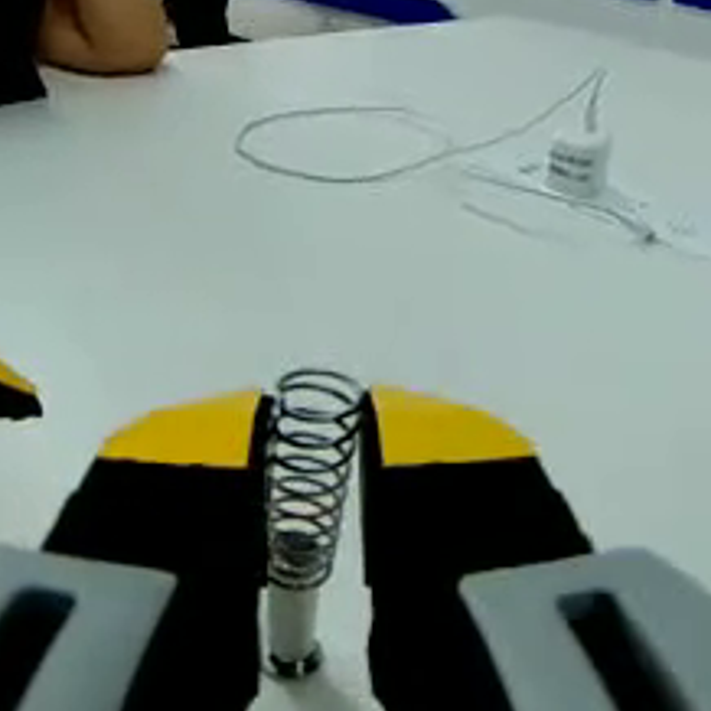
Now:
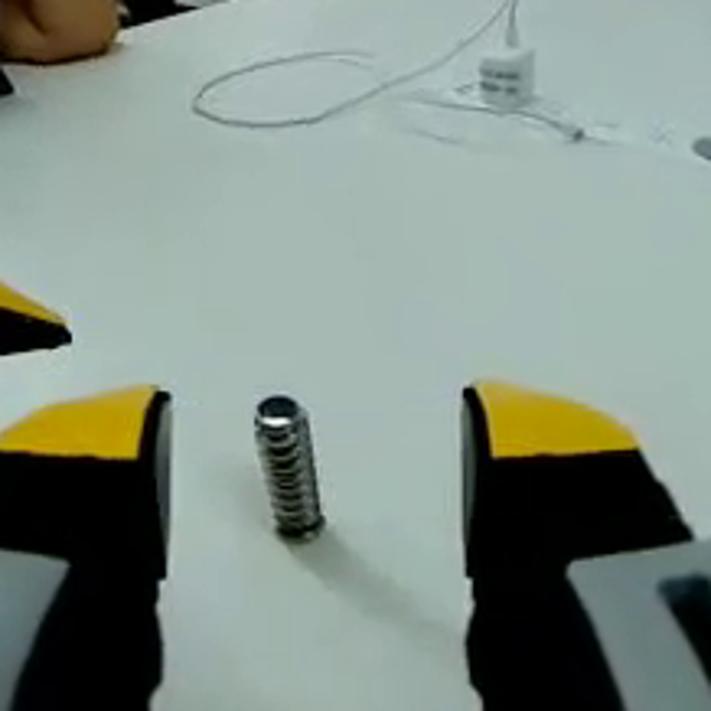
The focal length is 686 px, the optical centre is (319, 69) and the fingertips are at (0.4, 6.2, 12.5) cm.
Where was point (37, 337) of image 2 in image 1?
[0, 404]
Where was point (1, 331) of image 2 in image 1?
out of view
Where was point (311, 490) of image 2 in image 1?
[313, 632]
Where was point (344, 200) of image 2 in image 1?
[388, 277]
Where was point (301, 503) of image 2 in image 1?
[297, 639]
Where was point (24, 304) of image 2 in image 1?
out of view
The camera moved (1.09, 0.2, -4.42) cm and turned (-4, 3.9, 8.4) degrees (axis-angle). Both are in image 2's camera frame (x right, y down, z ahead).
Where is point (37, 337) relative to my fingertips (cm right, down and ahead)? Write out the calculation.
Match in image 1: (0, 404)
Lens distortion: too large to triangulate
Estimated depth: about 16.5 cm
Right of the camera: about -7.6 cm
Down from the camera: about 7.3 cm
Offset = (right, down, depth) - fingertips = (-7.6, 7.3, 16.5) - (0.4, 6.2, 12.5) = (-8.0, 1.1, 4.0) cm
Is that point where the fingertips would close? no
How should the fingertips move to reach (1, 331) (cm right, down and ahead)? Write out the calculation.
Match in image 1: out of view, so can't triangulate
Estimated depth: about 15.9 cm
Right of the camera: about -8.4 cm
Down from the camera: about 7.0 cm
Offset = (right, down, depth) - fingertips = (-8.4, 7.0, 15.9) - (0.4, 6.2, 12.5) = (-8.8, 0.8, 3.4) cm
Is that point where the fingertips would close? no
